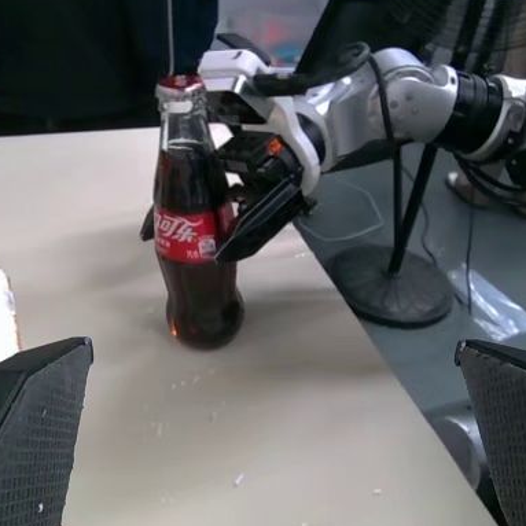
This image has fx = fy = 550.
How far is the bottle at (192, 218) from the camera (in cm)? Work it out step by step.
Physical size ≈ 17.7 cm
Edge pixels: (177, 76), (207, 348)
Apparent size = √((207 - 177)² + (348 - 76)²) = 274 px
Depth = focal length · physical size / apparent size = 550 · 17.7 / 274 = 35.5 cm
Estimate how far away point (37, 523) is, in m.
0.074
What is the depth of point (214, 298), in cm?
36.2
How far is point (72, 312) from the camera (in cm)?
41.3
